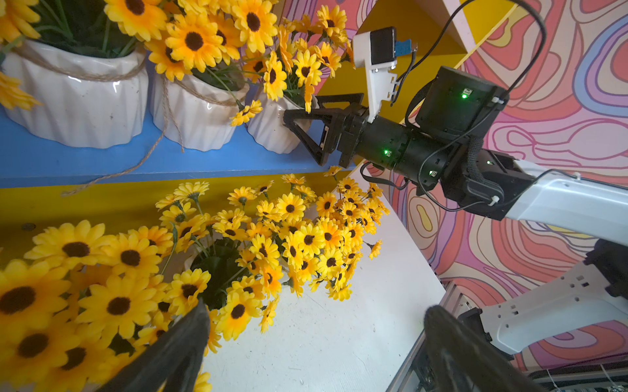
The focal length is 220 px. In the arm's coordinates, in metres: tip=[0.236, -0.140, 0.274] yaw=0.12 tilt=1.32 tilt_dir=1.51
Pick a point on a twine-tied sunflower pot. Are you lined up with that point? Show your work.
Twine-tied sunflower pot: at (90, 93)
Spot straight below the gripper: (183, 386)
Offset right in the picture ≈ -0.158 m
Offset up in the picture ≈ 0.130 m
Picture right, in the arm's axes = (cos(yaw), sin(yaw)) = (cos(0.12), sin(0.12)) = (0.993, 0.120)
Picture up, in the arm's axes = (-sin(yaw), cos(yaw)) = (-0.120, 0.993)
Move = offset right × picture right + offset up × picture up = -0.158 × (0.993, 0.120) + 0.130 × (-0.120, 0.993) = (-0.172, 0.110) m
New position = tip + move = (0.236, -0.140) + (-0.172, 0.110) = (0.064, -0.030) m
Distance to move = √((-0.172)² + 0.110²) = 0.204 m
Lined up (within 0.02 m)? 0.204 ≥ 0.02, so no
